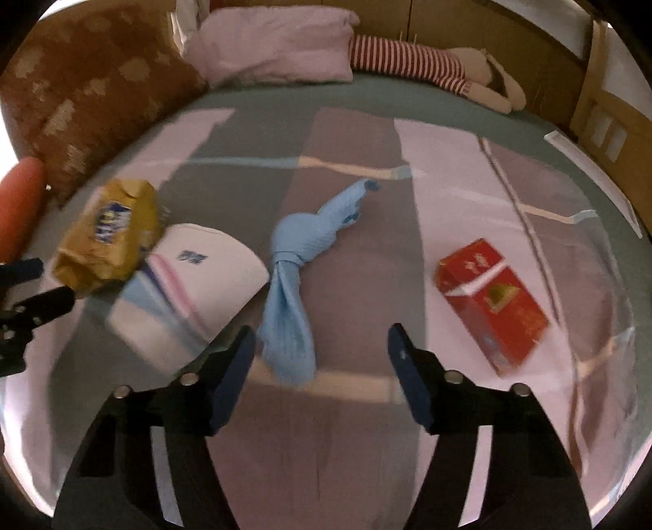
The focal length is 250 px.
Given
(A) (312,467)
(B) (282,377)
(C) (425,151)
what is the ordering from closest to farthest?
(A) (312,467) → (B) (282,377) → (C) (425,151)

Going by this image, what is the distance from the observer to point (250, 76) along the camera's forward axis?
1.557 ft

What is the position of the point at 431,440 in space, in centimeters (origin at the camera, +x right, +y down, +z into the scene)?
(6.1, 9.9, 10.7)

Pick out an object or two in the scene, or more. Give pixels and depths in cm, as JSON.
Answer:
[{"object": "knotted blue cloth", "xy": [294, 281], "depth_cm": 14.7}]

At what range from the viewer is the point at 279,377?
130 millimetres

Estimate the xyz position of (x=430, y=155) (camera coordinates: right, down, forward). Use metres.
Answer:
(0.138, -0.140, 0.279)

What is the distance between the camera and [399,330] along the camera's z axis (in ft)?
0.334

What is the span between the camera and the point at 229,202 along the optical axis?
0.704 ft

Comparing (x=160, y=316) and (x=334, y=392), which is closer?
(x=160, y=316)

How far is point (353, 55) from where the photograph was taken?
55.9 centimetres

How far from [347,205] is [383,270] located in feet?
0.172

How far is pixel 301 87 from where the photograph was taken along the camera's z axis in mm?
462

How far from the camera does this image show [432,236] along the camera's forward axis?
0.640 ft

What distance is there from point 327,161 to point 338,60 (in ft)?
1.596

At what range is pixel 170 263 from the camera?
125 mm

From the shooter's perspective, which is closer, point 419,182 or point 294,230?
point 294,230

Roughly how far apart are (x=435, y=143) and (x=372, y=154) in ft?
0.392

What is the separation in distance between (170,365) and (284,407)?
0.219 feet
